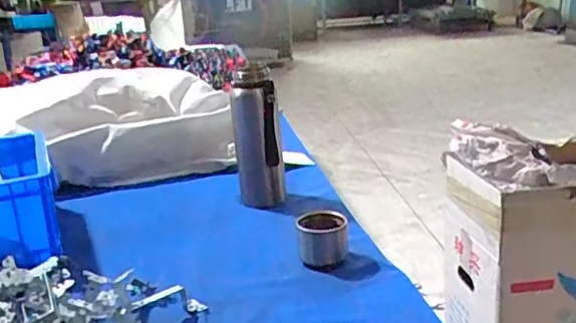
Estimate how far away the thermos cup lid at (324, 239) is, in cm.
72.2
